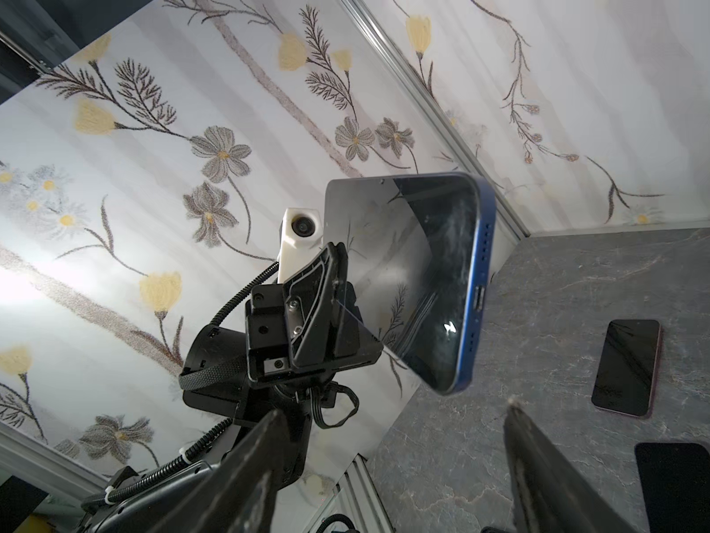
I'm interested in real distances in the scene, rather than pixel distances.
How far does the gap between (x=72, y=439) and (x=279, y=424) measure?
75.8 cm

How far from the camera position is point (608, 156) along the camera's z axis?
0.529 metres

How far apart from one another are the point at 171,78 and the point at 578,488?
81.6 cm

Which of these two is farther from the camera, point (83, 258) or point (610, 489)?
point (83, 258)

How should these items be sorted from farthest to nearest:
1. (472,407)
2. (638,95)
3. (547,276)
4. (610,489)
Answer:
(547,276), (472,407), (638,95), (610,489)

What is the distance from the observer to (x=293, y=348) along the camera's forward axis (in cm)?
21.9

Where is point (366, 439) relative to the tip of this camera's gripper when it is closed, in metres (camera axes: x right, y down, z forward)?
(0.024, 0.354, 0.673)

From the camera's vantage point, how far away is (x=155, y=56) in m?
0.634

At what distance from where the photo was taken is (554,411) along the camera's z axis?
17.92 inches

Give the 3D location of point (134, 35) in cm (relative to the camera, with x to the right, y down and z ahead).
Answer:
(-41.7, -41.6, 62.3)

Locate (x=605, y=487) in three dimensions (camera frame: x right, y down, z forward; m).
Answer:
(0.315, 0.259, 0.350)

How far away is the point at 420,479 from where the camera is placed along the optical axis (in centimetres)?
57.9

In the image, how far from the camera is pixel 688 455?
0.983ft

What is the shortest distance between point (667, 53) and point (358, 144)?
57.5 centimetres

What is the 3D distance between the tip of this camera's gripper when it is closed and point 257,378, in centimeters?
15.7

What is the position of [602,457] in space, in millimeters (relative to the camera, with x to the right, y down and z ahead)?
(330, 237, 370)

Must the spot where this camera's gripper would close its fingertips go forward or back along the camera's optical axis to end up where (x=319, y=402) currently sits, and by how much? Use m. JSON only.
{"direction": "forward", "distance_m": 0.184}

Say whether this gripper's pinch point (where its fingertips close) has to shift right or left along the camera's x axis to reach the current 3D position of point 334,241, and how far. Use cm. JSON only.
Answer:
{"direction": "left", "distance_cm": 2.3}

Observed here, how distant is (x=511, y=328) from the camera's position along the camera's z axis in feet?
2.089

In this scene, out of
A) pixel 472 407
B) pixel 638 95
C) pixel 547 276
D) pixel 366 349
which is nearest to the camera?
pixel 366 349

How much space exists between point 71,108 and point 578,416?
98.9cm

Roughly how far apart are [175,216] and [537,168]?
0.805 m

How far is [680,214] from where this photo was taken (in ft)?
1.622

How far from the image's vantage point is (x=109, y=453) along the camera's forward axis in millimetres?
647

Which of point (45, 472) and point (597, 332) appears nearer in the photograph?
point (597, 332)

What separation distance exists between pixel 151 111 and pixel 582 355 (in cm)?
90.6
